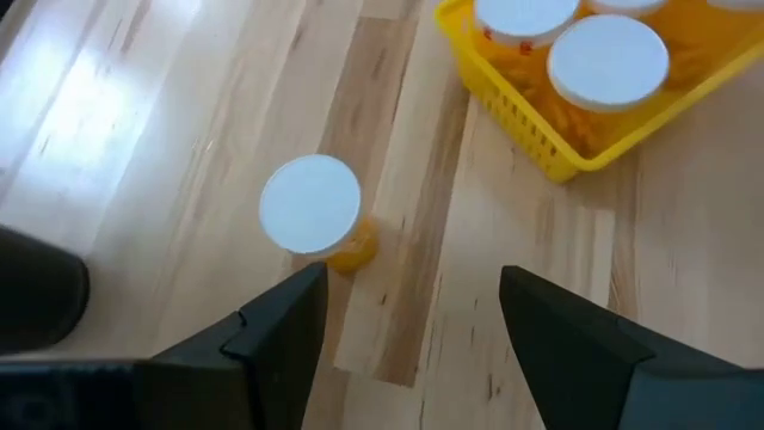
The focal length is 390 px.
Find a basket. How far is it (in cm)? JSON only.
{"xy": [516, 111], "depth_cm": 19.4}
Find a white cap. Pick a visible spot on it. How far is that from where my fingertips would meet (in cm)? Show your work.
Where the fingertips would meet: pixel (420, 286), depth ≈ 11.0 cm
White cap: pixel (312, 191), depth ≈ 16.6 cm
Forward = object depth - fingertip depth = 16.6 - 11.0 = 5.6 cm
Right of the fingertips ≈ -4.1 cm
Down from the fingertips ≈ -3.0 cm
Total distance = √(forward² + right² + down²) = √(5.6² + (-4.1)² + (-3.0)²) = 7.6 cm
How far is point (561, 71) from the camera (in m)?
0.16
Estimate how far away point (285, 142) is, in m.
0.25
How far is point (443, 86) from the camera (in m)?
0.25
